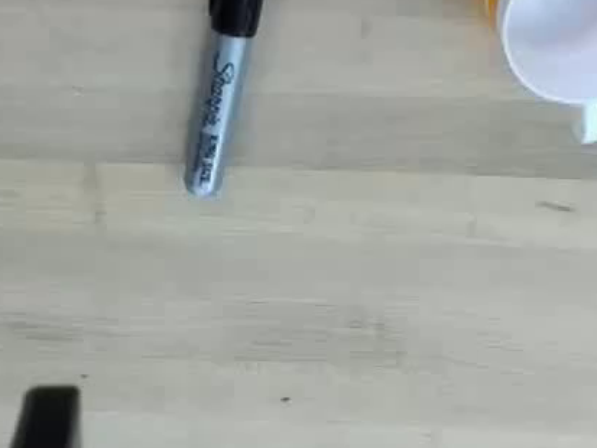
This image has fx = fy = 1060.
1. How far from the camera would you say point (266, 103) is?
1: 56.8 cm
2: 79.8 cm
3: 112.2 cm
4: 40.4 cm
1: 56.8 cm
2. How far from the camera would you say point (571, 130) is?
1: 58.1 cm
2: 12.6 cm
3: 5.8 cm
4: 27.0 cm
1: 58.1 cm
3. How far from the camera would you say point (149, 174) is?
1: 96.4 cm
2: 58.2 cm
2: 58.2 cm
